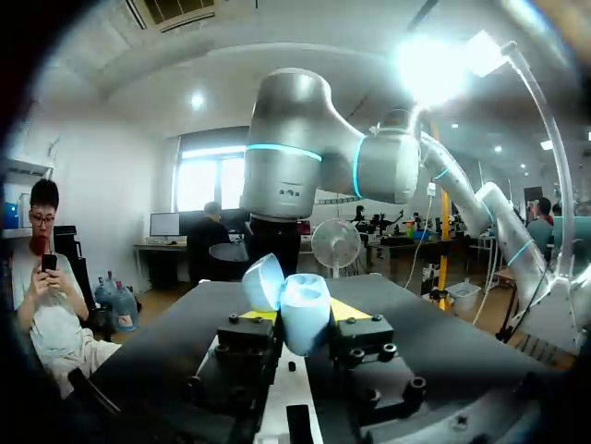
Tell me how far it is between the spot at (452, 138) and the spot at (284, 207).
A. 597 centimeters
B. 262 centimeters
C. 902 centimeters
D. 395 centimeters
D.
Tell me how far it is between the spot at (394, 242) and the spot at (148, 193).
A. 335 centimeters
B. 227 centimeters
A.
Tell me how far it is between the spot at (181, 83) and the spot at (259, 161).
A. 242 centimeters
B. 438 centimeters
A.
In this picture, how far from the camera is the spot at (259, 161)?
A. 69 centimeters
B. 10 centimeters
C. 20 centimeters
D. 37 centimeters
C.
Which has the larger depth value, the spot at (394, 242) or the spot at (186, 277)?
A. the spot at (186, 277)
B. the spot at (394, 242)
A.
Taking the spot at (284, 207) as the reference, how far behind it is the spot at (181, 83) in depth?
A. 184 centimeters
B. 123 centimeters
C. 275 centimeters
B.
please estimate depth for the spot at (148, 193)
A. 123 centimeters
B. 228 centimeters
B.
